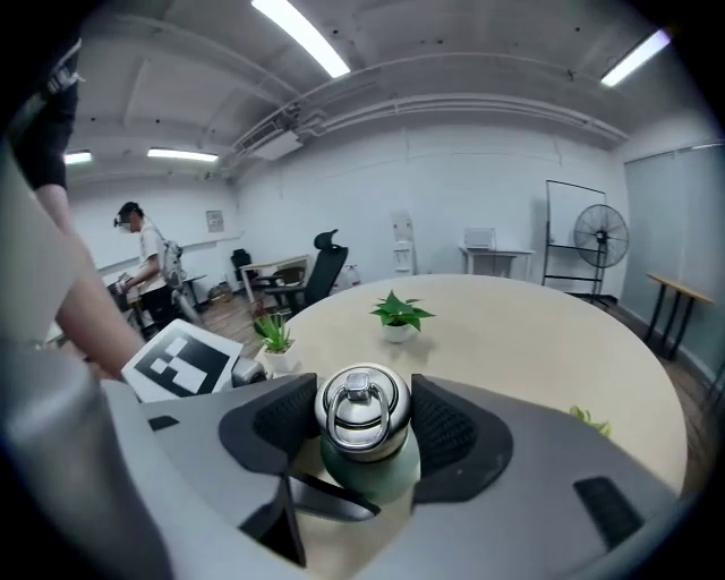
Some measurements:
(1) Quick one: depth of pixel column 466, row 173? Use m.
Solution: About 1.89 m.
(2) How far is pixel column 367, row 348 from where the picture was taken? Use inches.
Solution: About 13 in.
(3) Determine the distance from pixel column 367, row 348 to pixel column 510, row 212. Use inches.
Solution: About 109 in.
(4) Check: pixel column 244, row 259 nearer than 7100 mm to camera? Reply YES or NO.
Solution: YES.
